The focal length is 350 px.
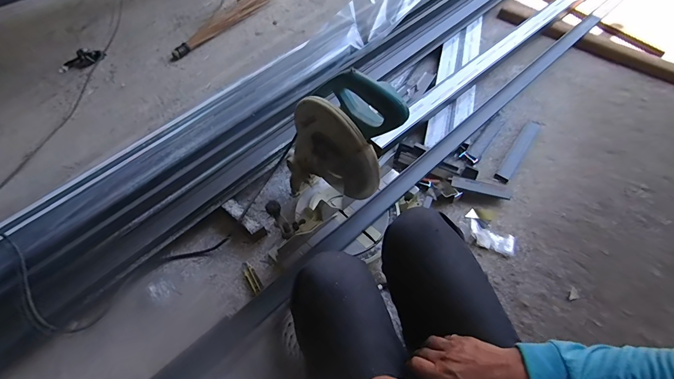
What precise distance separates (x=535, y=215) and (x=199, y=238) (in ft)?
3.46

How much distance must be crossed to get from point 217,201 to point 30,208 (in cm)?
51.9

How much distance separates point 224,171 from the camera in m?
1.12

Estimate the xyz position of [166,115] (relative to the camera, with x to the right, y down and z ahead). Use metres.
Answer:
(-0.666, -0.290, 1.356)

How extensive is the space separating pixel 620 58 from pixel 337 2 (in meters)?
1.29

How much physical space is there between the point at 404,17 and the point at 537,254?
3.493ft

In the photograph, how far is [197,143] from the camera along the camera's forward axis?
113.1 centimetres

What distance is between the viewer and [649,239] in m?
1.03

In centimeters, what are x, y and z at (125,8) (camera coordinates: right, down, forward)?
(-103.2, -88.3, 168.9)

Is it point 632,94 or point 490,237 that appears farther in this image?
point 632,94

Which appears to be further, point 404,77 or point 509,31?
point 509,31

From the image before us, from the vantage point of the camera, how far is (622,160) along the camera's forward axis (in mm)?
1199

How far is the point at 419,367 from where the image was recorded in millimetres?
461

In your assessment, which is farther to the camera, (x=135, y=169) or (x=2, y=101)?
(x=2, y=101)

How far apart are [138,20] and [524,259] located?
1.95 metres

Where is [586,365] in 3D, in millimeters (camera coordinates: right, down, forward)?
(282, 199, 392)

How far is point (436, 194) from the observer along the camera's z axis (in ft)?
3.71

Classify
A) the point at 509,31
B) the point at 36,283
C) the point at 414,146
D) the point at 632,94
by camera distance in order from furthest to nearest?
the point at 509,31 > the point at 632,94 > the point at 414,146 > the point at 36,283

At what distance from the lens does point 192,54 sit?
5.149 ft

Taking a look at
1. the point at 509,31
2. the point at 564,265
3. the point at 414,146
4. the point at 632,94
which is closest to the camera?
the point at 564,265

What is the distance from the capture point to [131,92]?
1.44 m

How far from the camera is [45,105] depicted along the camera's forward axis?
140.6 centimetres

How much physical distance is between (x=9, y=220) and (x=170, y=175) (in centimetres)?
43.8
